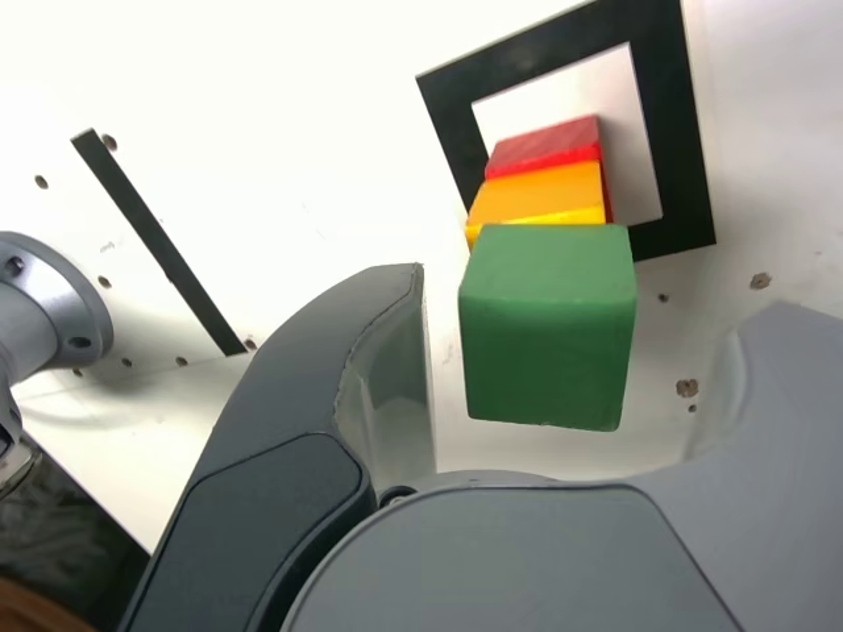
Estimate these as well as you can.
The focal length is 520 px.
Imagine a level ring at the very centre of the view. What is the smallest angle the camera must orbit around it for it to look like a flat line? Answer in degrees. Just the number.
53
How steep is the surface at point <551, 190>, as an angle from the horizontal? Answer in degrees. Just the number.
88
